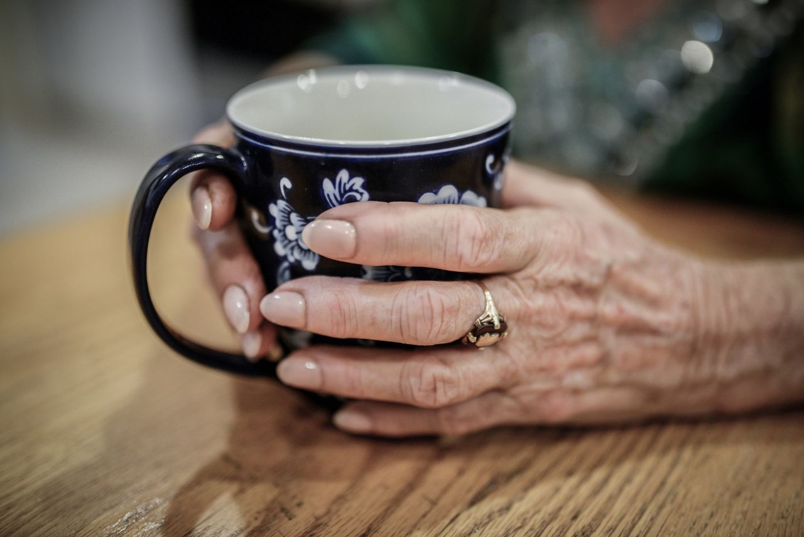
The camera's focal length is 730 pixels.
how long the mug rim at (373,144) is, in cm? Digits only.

8.6

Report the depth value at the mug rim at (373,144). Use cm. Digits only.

20.6

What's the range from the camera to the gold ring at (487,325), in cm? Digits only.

23.8

